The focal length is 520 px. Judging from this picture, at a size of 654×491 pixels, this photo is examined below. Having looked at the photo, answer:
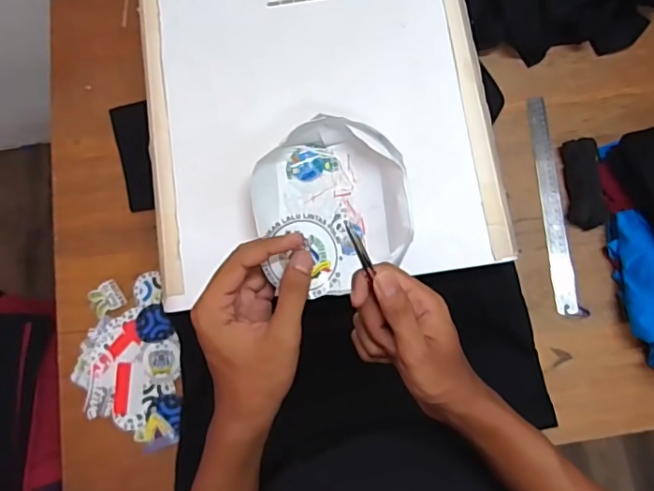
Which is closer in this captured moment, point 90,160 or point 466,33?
point 466,33

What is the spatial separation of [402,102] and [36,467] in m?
0.865

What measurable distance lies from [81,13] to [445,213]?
684mm

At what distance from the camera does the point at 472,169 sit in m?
0.595

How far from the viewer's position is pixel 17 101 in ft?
5.943

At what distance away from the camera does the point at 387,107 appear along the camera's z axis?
612 millimetres

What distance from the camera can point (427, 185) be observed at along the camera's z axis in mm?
595

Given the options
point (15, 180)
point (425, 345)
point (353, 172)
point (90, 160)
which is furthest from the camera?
point (15, 180)

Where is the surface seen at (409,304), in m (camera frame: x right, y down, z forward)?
(0.062, 0.043, 0.389)

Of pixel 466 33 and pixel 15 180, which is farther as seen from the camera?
pixel 15 180

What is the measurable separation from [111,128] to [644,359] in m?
0.831

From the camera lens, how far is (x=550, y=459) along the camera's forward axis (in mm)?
392

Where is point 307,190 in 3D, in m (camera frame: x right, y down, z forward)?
(-0.022, -0.064, 0.597)

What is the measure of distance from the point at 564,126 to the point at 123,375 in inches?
28.82

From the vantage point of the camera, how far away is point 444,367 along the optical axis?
1.279 ft

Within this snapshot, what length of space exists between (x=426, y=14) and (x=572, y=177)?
1.063 feet

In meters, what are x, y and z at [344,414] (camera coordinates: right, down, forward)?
(0.027, 0.242, 0.763)

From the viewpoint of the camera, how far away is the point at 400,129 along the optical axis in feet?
1.986

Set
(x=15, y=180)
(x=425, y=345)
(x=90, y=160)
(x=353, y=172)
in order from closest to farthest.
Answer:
(x=425, y=345) < (x=353, y=172) < (x=90, y=160) < (x=15, y=180)

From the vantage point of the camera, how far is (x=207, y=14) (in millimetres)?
646

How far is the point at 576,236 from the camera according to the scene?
2.431 feet

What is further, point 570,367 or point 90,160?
point 90,160

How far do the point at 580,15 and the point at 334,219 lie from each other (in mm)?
489
